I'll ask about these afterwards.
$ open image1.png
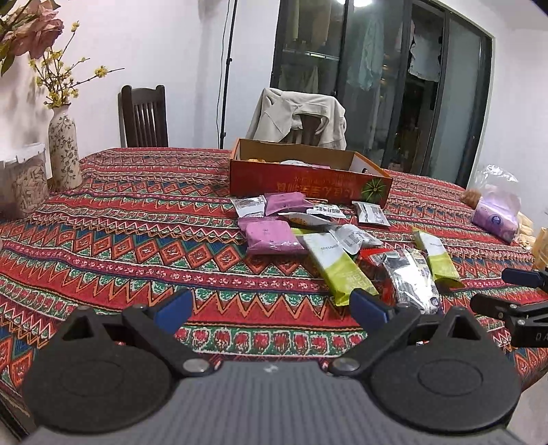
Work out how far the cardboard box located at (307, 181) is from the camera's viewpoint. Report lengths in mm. 462 mm.
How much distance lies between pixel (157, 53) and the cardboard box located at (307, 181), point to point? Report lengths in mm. 1101 mm.
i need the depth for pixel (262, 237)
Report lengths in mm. 316 mm.
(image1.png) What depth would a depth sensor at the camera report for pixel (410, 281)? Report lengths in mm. 245 mm.
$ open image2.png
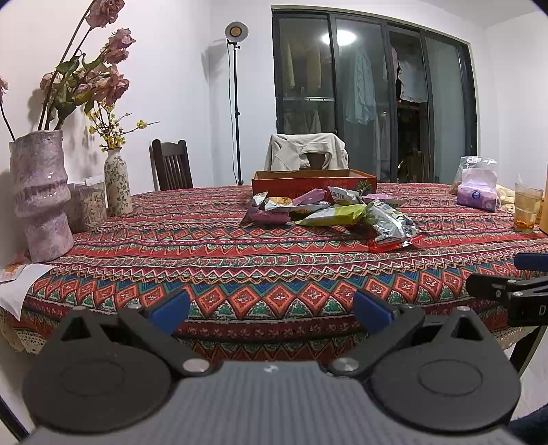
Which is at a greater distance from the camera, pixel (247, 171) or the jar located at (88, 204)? Pixel (247, 171).
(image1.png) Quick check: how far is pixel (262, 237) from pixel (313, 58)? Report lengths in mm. 2248 mm.
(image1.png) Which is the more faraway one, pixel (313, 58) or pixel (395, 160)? Pixel (395, 160).
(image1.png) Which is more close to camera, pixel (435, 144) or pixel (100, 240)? Pixel (100, 240).
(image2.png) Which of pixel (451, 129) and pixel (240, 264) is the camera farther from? Pixel (451, 129).
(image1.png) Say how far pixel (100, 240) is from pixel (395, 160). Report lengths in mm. 4069 mm.
